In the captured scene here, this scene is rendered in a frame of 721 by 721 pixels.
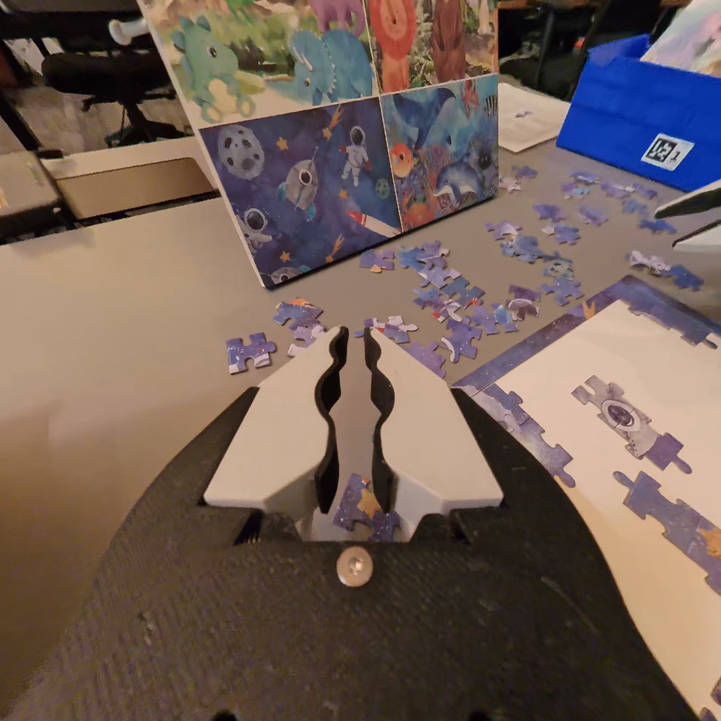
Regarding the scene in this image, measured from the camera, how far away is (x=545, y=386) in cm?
21.3

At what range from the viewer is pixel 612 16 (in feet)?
4.590

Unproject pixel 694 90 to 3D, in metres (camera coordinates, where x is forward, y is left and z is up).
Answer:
(0.338, -0.374, 0.302)

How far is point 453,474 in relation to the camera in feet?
0.228

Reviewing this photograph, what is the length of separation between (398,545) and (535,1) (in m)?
2.518

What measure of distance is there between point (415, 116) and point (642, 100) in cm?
32.7

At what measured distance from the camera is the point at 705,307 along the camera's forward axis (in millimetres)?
267

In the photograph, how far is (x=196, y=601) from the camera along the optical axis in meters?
0.046

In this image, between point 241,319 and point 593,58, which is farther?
point 593,58

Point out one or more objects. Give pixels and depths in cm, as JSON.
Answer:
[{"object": "blue bin", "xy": [640, 109], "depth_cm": 37.7}, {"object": "picture box", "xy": [312, 187], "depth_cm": 24.5}, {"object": "tray", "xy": [585, 370], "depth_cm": 22.2}]

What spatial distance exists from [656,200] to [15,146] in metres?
3.013

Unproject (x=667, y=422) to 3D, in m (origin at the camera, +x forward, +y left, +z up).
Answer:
(0.200, -0.203, -0.041)

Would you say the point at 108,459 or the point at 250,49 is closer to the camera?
the point at 108,459

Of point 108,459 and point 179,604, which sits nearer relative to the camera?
point 179,604

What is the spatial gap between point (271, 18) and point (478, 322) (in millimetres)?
252

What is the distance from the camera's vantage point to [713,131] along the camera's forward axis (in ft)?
1.135

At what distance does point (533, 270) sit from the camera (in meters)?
0.289

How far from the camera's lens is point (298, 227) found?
24.8 cm
